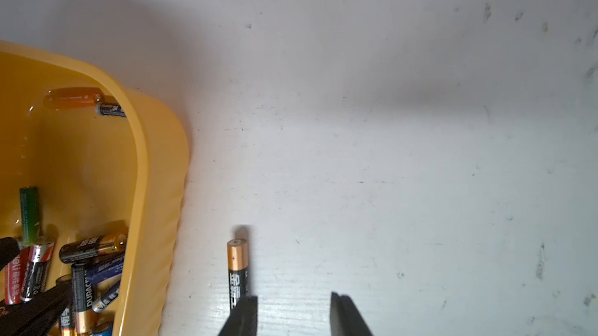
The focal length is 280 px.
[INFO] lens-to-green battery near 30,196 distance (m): 0.215
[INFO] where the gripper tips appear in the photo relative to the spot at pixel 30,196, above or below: below
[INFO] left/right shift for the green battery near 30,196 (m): 0.203 to the left
